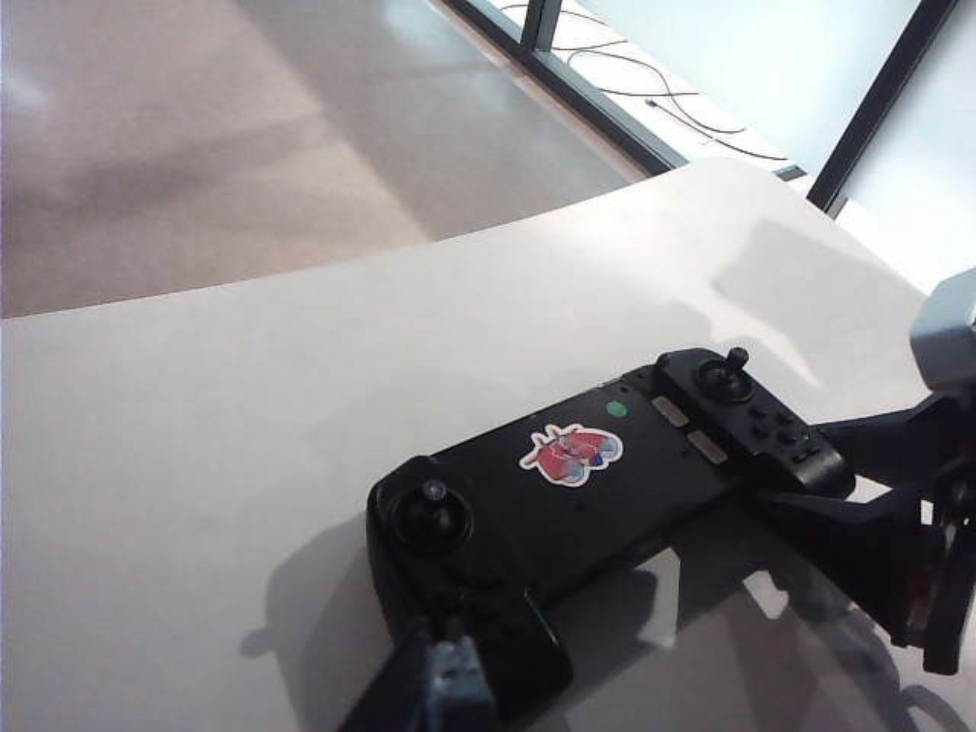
[request] What's the forward offset of the remote control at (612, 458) from the fingertips along the tool axis?
[reply] 7.7 in
[request] Estimate how far the remote control sits to the left or right of the gripper tips.
[reply] right by 2.3 in
